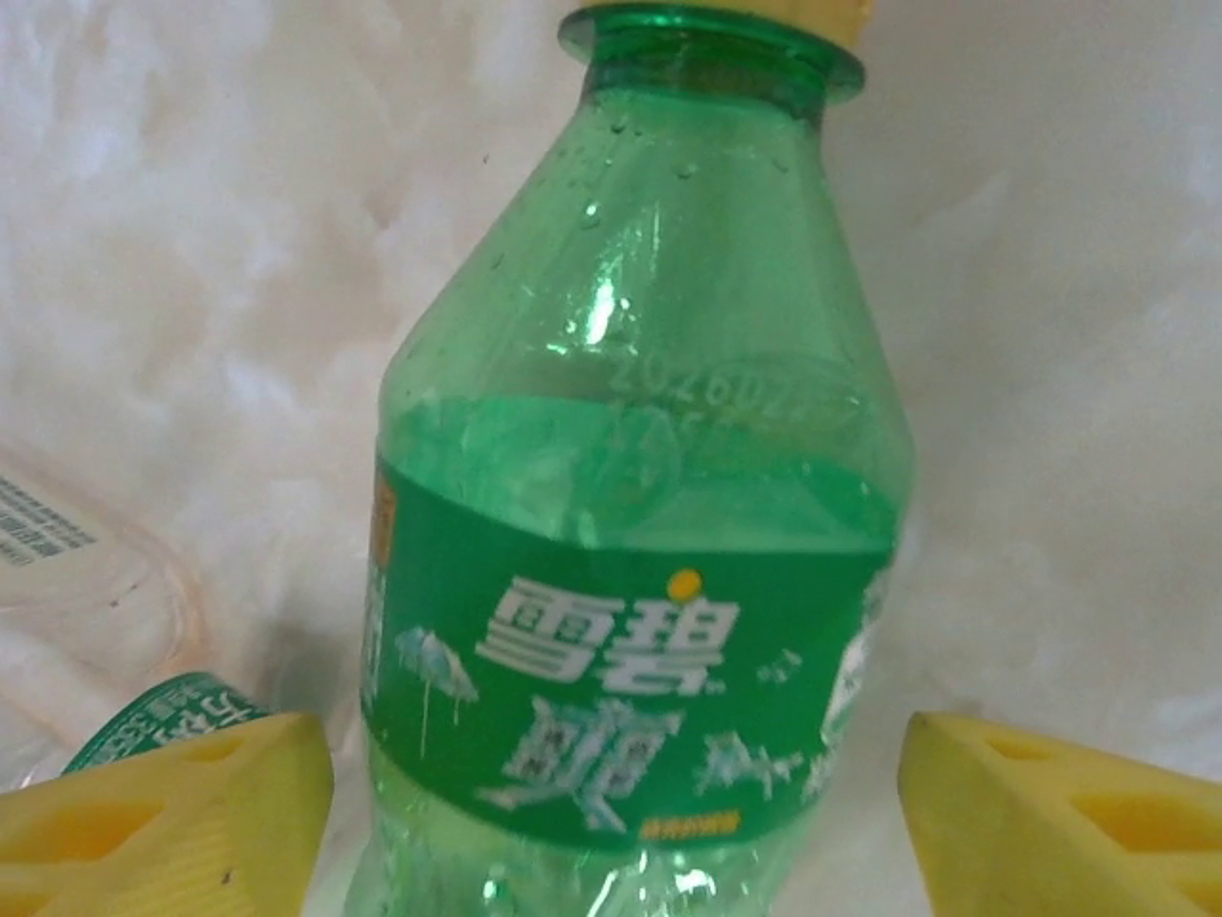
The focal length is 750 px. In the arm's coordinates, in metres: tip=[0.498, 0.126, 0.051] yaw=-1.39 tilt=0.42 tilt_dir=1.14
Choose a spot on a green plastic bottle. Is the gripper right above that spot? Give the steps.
Green plastic bottle: at (631, 631)
Spot straight below the gripper: (616, 750)
Error right in the image ~ 0.010 m
Error up in the image ~ 0.027 m
Image right, in the arm's axes = (cos(yaw), sin(yaw)) = (cos(-1.39), sin(-1.39)) = (0.180, -0.984)
Image up, in the arm's axes = (-sin(yaw), cos(yaw)) = (0.984, 0.180)
Move = error right * image right + error up * image up = 0.010 * (0.180, -0.984) + 0.027 * (0.984, 0.180) = (0.028, -0.005) m
Goal = tip + move = (0.498, 0.126) + (0.028, -0.005) = (0.526, 0.121) m
Distance to move = sqrt(0.028**2 + (-0.005)**2) = 0.028 m
Lined up (within 0.02 m)? 0.028 >= 0.02, so no
